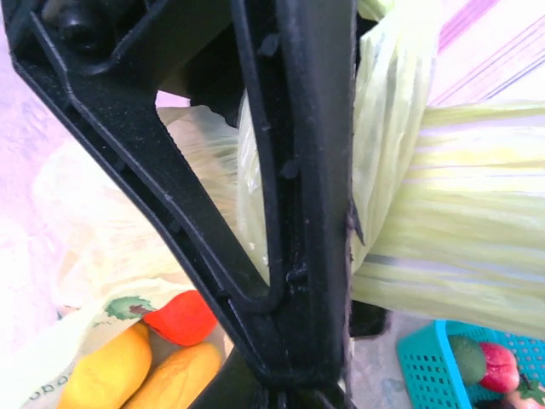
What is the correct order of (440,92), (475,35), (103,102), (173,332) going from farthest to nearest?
(440,92)
(475,35)
(173,332)
(103,102)

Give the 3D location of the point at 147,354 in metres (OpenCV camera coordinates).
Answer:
(-0.110, 0.137, 0.299)

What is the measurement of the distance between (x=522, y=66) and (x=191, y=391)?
0.605m

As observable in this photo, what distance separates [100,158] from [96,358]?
0.897ft

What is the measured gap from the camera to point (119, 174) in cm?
7.0

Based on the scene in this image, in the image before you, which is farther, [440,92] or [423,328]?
[440,92]

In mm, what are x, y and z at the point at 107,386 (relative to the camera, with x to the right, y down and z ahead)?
(-133, 150, 271)

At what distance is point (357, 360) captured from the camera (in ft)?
1.306

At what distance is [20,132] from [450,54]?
2.123 feet

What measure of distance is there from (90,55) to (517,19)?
62.5 cm

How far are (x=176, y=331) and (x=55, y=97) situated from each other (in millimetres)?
279

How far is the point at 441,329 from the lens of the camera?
1.095 feet

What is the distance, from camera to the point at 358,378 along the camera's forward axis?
39.0 centimetres

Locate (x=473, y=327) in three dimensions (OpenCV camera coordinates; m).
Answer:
(0.298, 0.184, 0.490)

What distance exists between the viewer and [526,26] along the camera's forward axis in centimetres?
48.1

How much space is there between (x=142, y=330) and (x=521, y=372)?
51.1cm

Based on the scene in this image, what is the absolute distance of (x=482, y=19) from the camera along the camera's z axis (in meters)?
0.530

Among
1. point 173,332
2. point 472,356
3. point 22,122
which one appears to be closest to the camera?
point 173,332

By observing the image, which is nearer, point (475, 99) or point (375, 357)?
point (375, 357)

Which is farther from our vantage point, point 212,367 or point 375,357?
point 375,357

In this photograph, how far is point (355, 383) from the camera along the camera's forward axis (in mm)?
386

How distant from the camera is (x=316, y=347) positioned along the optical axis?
5.6cm

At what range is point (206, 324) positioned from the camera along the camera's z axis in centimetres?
33.0
